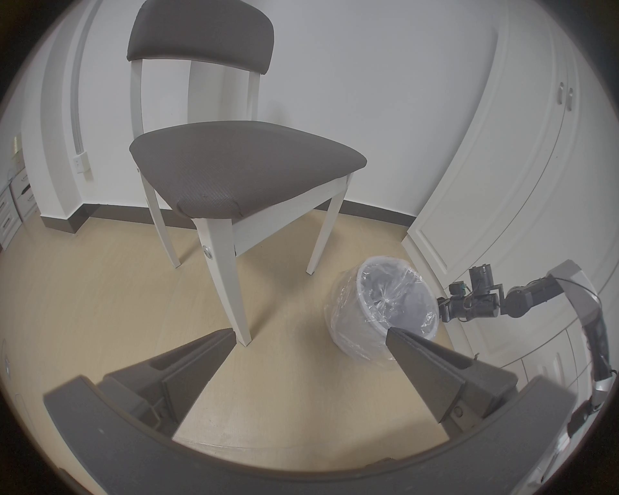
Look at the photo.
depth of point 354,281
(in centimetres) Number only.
35
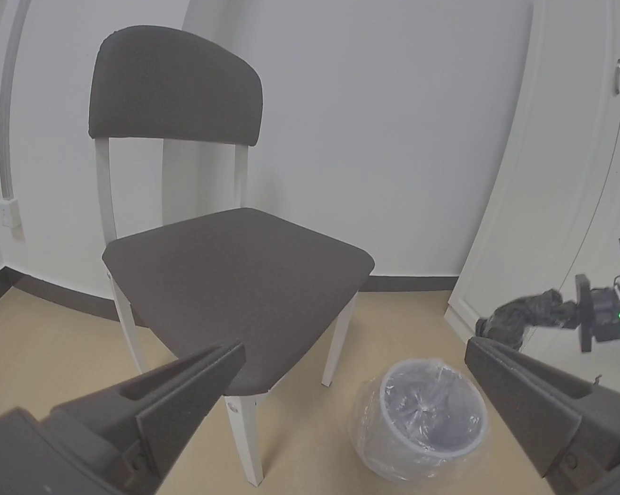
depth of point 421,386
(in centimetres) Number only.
48
